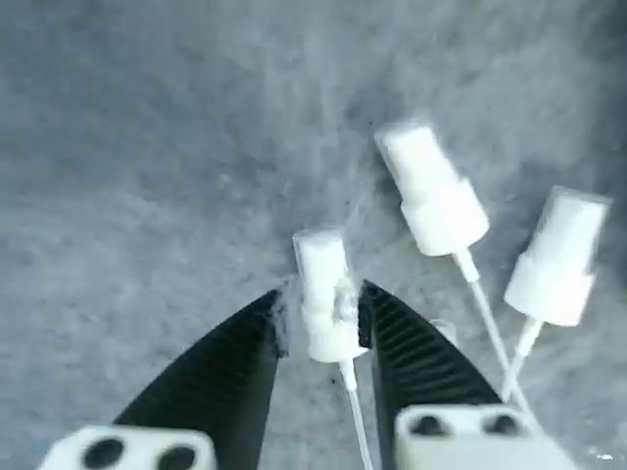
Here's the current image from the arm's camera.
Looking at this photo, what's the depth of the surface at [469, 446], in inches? 2.8 in
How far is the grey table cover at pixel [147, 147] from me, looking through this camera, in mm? 145 mm
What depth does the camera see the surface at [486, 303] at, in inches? 6.2 in
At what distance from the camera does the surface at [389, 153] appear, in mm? 133 mm
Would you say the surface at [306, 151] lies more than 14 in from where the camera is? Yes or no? No
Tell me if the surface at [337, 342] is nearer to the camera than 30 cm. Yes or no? Yes
